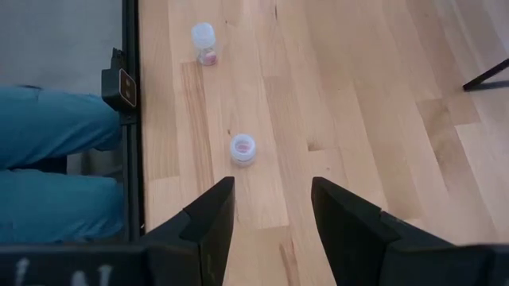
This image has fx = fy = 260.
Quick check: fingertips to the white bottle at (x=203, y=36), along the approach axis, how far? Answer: 29.3 centimeters or so.
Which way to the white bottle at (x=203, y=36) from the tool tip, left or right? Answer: Going by the photo, left.
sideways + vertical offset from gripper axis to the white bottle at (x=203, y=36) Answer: You'd move 7.9 centimeters to the left and 7.0 centimeters up.
